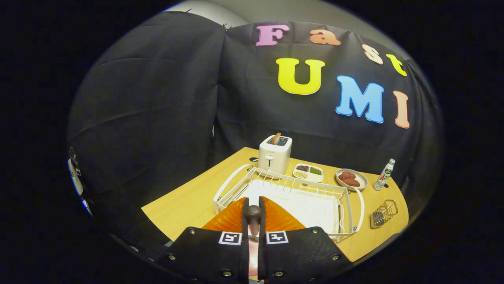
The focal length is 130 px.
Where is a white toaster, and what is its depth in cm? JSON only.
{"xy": [273, 153], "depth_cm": 52.3}
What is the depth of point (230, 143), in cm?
104.8
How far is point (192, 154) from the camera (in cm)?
89.2
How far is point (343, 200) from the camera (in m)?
0.414
